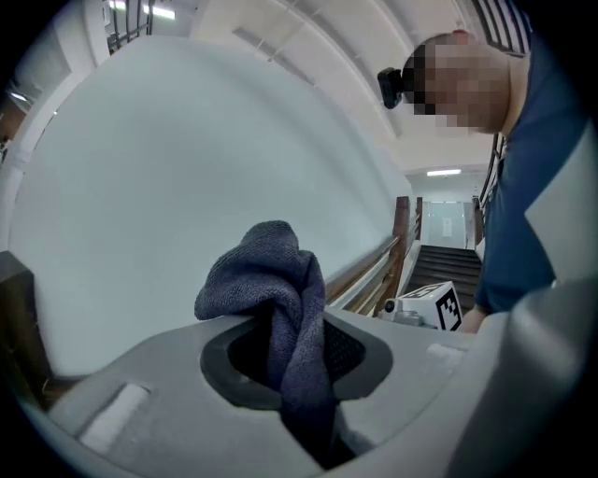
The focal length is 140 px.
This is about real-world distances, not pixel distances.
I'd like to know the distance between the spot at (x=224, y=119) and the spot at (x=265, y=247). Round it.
45 cm
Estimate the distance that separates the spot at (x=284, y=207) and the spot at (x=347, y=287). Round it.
44 cm
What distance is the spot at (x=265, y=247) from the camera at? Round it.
9 cm
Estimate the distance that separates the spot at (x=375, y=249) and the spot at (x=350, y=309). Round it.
55 cm
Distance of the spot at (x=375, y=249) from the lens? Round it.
103 cm
